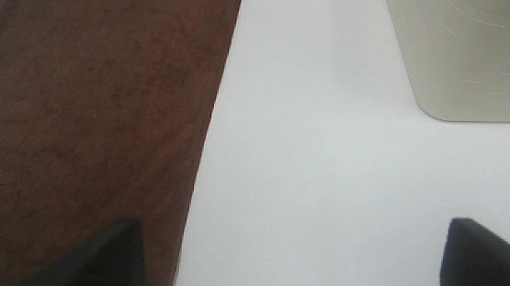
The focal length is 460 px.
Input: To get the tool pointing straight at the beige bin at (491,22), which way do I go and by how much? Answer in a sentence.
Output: It needs 16.0 centimetres to the right and 2.3 centimetres up.
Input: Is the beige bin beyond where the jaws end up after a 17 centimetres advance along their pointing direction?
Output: Yes.
